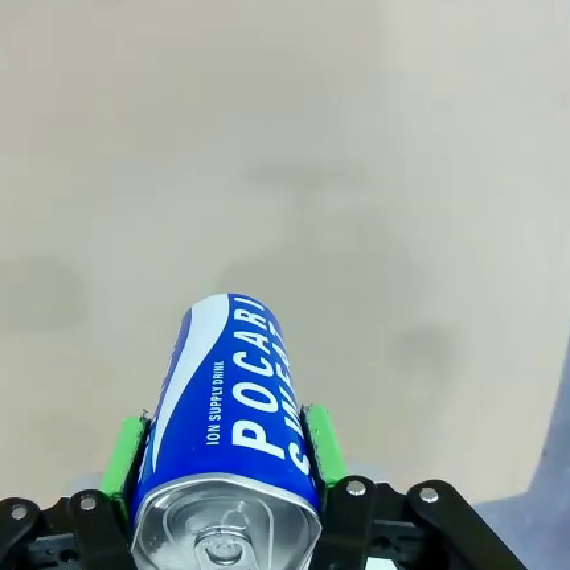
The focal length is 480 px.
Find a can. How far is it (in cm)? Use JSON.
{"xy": [224, 500], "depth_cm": 10.4}
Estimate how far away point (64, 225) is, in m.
0.319
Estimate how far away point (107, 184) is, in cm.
31.7
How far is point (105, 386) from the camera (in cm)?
33.9
